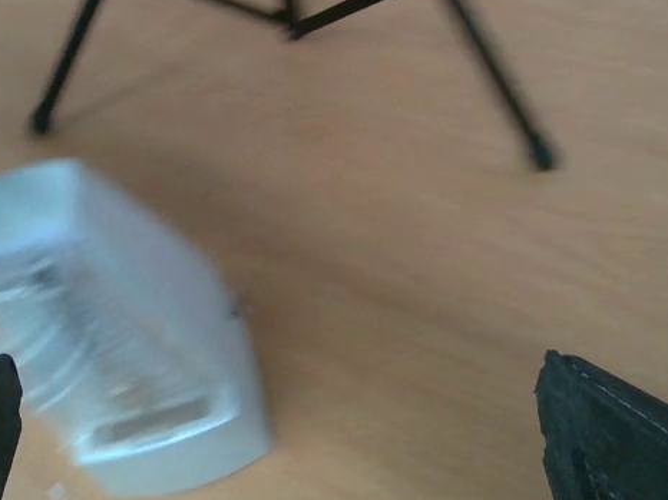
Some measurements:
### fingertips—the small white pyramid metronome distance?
4.7 inches from the fingertips.

